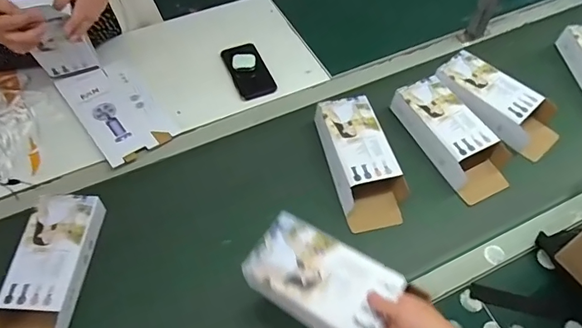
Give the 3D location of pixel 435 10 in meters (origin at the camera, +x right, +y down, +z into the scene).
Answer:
(0.371, -0.393, 1.141)

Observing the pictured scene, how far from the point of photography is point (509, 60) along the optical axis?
985 millimetres

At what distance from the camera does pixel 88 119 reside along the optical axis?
862mm

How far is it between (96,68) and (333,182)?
551 mm

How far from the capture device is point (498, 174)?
80.5cm

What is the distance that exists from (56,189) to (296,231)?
454mm

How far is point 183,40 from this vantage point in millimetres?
985

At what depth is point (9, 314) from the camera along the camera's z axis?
63.6cm

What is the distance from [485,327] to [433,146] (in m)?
0.314

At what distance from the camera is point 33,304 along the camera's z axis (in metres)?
0.635

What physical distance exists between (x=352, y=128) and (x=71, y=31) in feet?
1.710

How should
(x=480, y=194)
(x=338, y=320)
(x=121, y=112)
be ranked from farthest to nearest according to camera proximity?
(x=121, y=112) > (x=480, y=194) > (x=338, y=320)

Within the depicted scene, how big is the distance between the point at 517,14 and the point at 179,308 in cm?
96.5

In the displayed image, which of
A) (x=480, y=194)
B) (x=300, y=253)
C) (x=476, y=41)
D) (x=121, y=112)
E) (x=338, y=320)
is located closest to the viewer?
(x=338, y=320)

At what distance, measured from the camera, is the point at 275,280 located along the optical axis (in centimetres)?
56.9

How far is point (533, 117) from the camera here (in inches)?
33.73

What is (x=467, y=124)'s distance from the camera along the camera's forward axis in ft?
2.651

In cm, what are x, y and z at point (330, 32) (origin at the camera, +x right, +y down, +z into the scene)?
(10.9, -36.0, 121.4)

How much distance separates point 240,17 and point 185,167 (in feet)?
1.398

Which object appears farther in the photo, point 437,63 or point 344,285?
point 437,63

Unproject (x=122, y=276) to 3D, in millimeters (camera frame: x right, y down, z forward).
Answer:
(-277, 185, 729)

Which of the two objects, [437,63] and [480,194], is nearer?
[480,194]

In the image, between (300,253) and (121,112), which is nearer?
(300,253)
